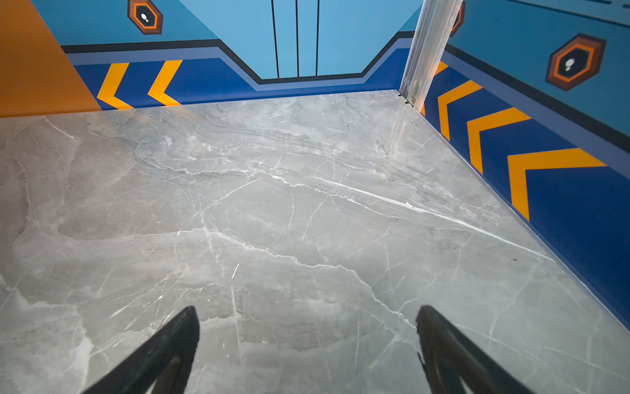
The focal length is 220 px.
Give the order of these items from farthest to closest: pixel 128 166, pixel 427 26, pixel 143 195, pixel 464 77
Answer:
pixel 427 26 → pixel 464 77 → pixel 128 166 → pixel 143 195

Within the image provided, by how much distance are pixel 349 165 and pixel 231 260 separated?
16.8 centimetres

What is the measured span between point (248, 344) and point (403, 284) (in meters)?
0.125

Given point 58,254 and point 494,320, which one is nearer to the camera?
point 494,320

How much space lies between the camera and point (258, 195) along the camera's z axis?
242 mm

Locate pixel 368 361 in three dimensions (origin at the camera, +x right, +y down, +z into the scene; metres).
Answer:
(0.041, 0.106, 0.147)

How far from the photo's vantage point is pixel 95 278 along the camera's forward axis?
181 millimetres

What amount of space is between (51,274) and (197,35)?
0.343m

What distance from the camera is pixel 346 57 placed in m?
0.409

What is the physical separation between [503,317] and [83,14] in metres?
0.586

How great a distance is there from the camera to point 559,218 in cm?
24.6

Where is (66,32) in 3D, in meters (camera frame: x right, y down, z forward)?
(-0.353, -0.217, 0.323)

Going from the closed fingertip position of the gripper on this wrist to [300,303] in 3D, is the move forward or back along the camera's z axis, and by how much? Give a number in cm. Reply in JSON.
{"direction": "forward", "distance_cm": 7.6}

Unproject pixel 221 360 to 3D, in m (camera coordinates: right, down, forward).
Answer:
(-0.057, 0.106, 0.146)

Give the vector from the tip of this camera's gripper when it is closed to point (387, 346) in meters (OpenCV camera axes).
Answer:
(0.056, 0.050, 0.058)

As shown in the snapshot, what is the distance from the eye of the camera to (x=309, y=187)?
251 millimetres

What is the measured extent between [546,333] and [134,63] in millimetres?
576

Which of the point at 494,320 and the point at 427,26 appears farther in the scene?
the point at 427,26

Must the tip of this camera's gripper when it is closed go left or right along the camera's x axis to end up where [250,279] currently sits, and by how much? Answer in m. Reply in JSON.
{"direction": "left", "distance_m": 0.046}

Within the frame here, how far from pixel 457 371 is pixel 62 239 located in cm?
30.7

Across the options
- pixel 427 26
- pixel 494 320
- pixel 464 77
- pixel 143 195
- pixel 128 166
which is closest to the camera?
pixel 494 320

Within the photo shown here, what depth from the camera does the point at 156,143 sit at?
0.302 metres

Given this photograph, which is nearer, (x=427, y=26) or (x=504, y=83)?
(x=504, y=83)

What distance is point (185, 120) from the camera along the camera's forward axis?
342 mm

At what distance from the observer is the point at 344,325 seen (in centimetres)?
16.0

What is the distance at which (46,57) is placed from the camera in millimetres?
337

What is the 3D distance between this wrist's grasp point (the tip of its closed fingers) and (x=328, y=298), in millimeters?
85
